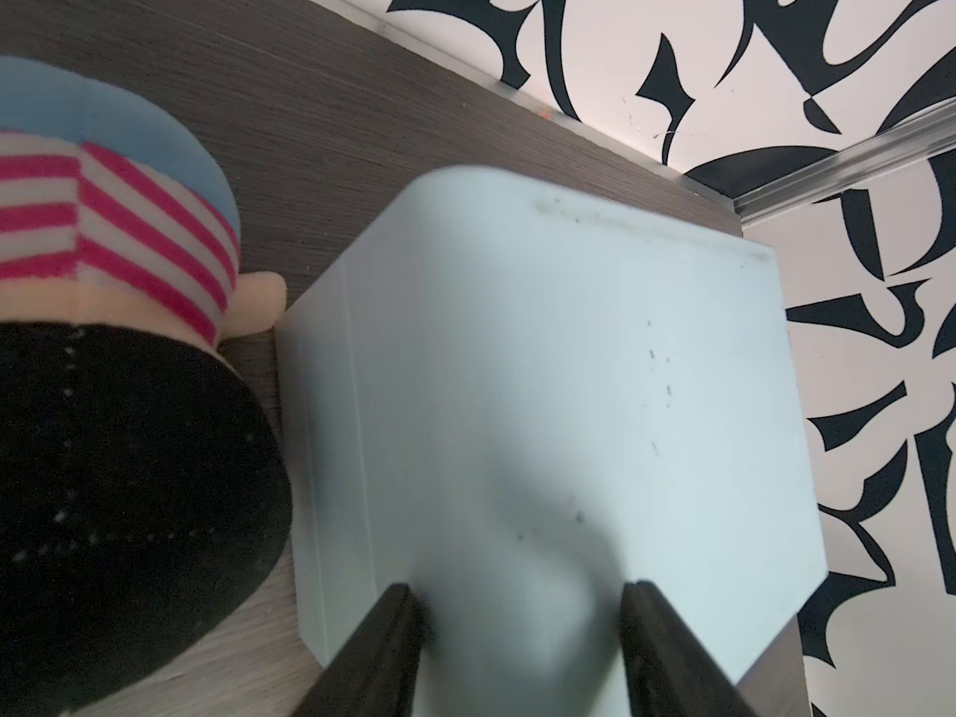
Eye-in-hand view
how far ahead of the gripper tips is the plush toy seen at (86, 493) along its axis
Answer:
0.9 cm
left/right + up/down from the gripper axis to the plush toy seen at (86, 493)
Answer:
left 9.1 cm, then up 2.3 cm
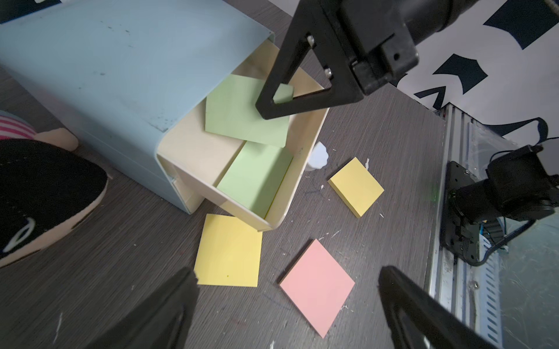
how far ahead of the gripper tips is the plush doll seen at (53, 185) along its axis
Answer:
8.4 cm
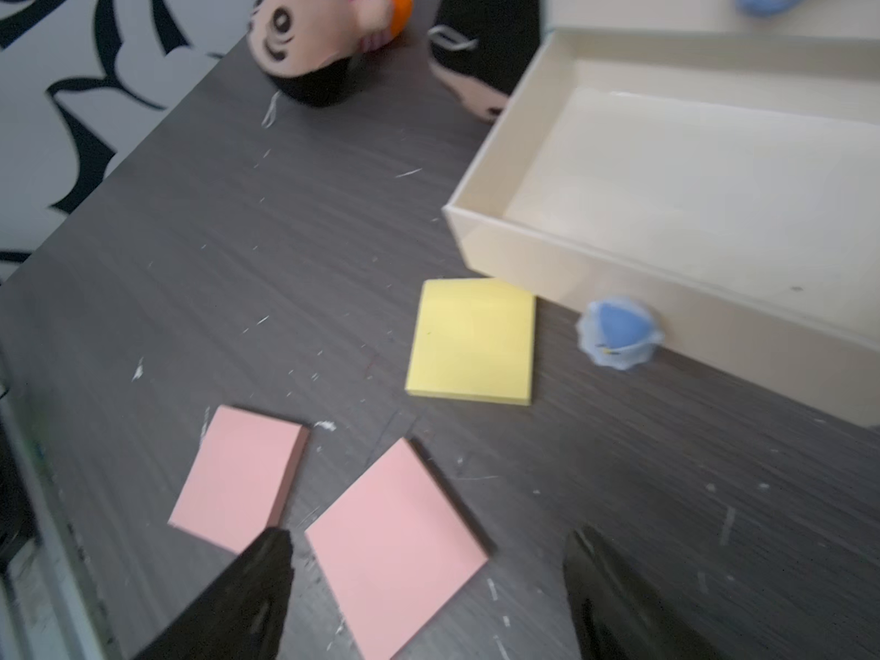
how far ahead of the gripper tips is the plush toy seen at (305, 35) along its axis
Answer:
36.9 cm
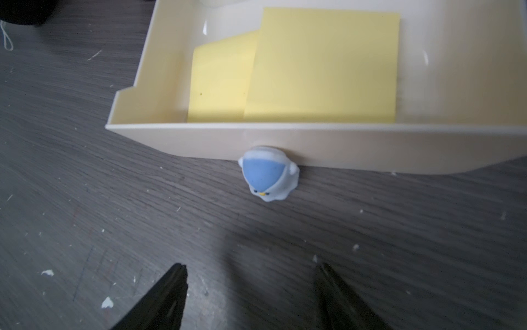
how far ahead of the gripper tips is the bird figurine seen at (271, 173) along its axis
Answer:
0.9 cm
